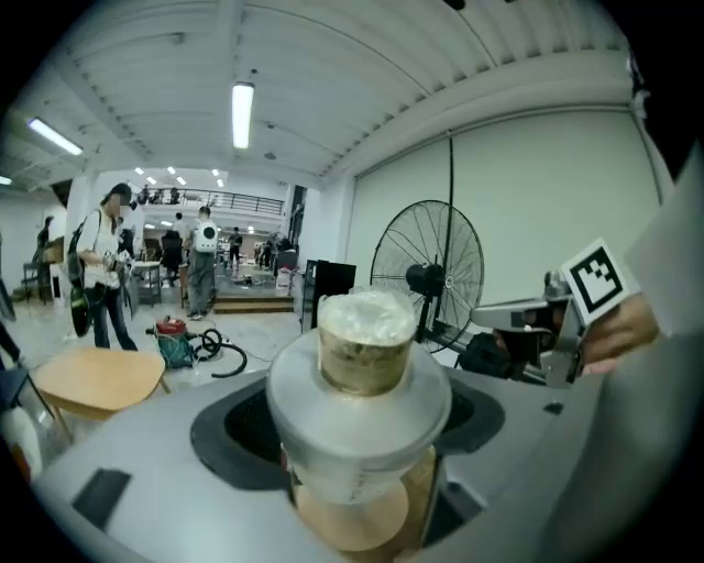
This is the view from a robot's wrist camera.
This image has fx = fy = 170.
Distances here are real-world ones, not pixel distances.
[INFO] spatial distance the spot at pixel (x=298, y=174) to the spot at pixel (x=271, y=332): 3.22 meters.
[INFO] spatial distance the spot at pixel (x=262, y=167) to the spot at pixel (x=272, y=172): 0.23 meters.
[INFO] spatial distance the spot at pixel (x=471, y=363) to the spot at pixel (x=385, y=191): 2.20 meters.
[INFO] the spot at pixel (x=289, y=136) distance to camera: 1.99 meters.
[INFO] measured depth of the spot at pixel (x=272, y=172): 2.91 meters.
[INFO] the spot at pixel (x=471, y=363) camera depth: 1.00 meters.
